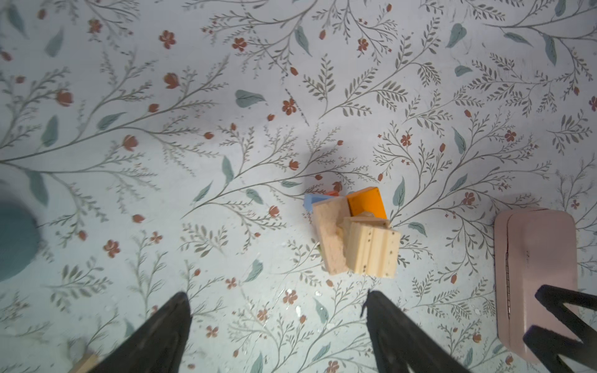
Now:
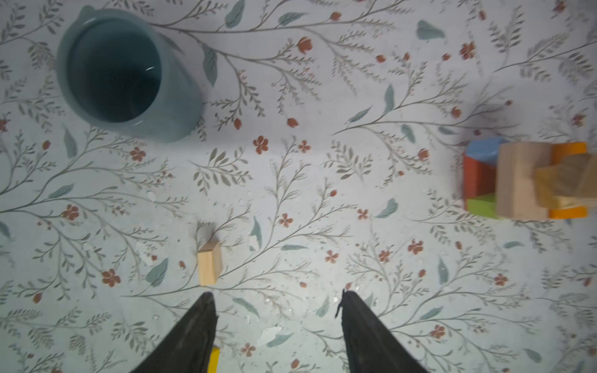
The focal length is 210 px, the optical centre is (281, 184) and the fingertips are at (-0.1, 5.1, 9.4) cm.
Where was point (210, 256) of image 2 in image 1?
out of view
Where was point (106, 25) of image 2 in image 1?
out of view
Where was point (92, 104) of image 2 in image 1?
out of view
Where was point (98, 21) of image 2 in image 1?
out of view
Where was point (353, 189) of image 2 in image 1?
[216, 263]
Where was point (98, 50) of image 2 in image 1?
out of view
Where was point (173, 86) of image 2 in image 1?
out of view
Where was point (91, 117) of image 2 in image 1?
out of view
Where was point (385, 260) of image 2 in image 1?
[264, 318]
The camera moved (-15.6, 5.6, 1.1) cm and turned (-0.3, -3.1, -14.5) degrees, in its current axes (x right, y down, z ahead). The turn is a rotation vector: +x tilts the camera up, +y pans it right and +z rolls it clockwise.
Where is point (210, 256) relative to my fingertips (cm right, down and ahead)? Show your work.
Same point in image 1: out of view, so can't triangulate
Depth by eye ≈ 19.6 cm
Right of the camera ≈ -6.6 cm
Down from the camera ≈ 6.3 cm
Offset = (right, down, depth) − fingertips = (-6.6, 6.3, 19.6) − (-0.1, 5.1, 9.4) = (-6.5, 1.2, 10.2) cm
Between the fingers? no
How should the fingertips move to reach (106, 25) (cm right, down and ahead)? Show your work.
Same point in image 1: out of view, so can't triangulate
Depth by eye ≈ 14.7 cm
Right of the camera ≈ -12.2 cm
Down from the camera ≈ -10.5 cm
Offset = (right, down, depth) − fingertips = (-12.2, -10.5, 14.7) − (-0.1, 5.1, 9.4) = (-12.1, -15.6, 5.3) cm
Between the fingers? no
